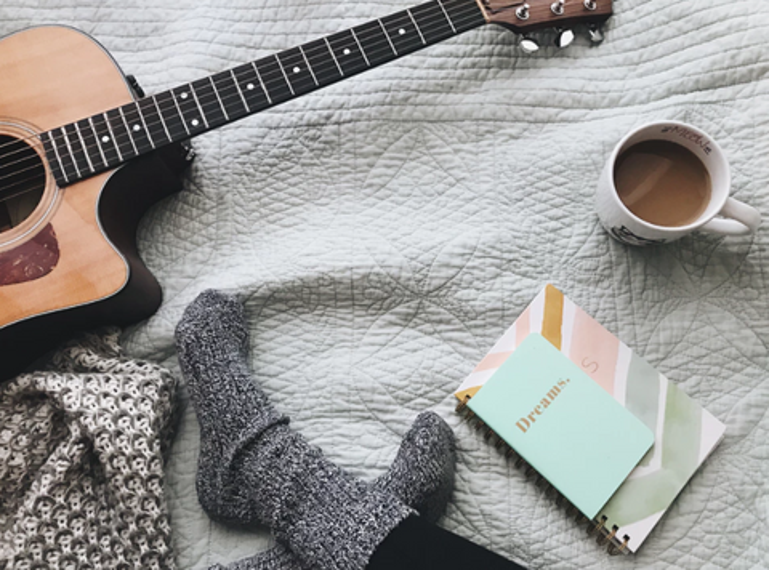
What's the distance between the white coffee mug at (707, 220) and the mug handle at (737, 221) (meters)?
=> approx. 0.03 m
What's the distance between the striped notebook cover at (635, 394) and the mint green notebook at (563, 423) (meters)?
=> approx. 0.07 m
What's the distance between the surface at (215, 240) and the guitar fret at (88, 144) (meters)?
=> approx. 0.15 m
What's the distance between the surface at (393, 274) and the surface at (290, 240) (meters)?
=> approx. 0.11 m
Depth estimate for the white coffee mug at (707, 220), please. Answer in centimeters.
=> approx. 79 cm
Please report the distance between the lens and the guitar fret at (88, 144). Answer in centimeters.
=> approx. 81 cm
